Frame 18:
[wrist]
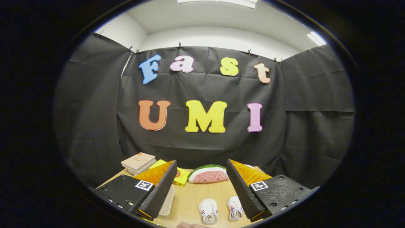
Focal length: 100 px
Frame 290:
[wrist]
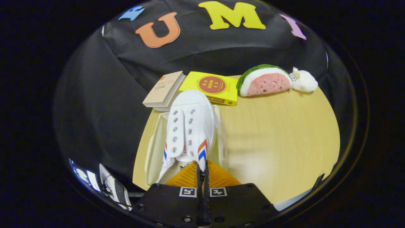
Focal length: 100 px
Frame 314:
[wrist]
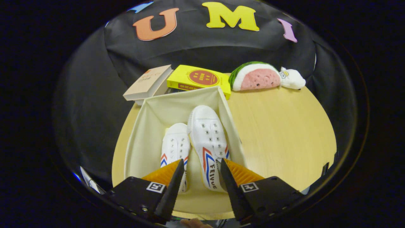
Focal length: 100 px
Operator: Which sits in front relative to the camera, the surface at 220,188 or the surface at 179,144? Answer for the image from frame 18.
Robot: the surface at 220,188
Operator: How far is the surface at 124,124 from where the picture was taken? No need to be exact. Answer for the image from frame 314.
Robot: 16 inches
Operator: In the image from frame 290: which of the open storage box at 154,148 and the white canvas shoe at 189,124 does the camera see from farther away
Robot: the open storage box
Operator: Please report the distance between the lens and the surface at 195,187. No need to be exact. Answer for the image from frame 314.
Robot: 8 inches
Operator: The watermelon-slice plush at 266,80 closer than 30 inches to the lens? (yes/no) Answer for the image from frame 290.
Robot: yes
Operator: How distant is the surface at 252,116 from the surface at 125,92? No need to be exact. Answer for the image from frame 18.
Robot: 51 inches
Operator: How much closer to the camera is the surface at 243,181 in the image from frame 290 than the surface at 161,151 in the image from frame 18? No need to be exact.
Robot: 23 inches
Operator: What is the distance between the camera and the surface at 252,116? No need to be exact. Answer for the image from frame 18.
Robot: 34 inches
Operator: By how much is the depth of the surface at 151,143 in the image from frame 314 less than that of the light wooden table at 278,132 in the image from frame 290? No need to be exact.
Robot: 4 inches
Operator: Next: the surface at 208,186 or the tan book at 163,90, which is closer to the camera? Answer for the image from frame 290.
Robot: the surface at 208,186
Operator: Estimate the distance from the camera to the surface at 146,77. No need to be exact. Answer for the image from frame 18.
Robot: 32 inches
